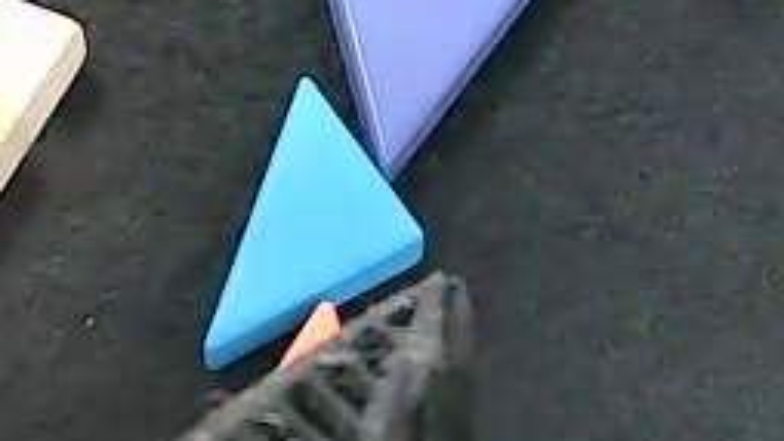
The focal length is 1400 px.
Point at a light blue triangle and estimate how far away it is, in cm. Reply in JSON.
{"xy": [319, 232], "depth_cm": 19.3}
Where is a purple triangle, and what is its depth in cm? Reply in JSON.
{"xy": [439, 1], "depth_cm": 21.9}
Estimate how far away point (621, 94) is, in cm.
22.4
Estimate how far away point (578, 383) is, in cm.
19.5
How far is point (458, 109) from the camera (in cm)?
21.7
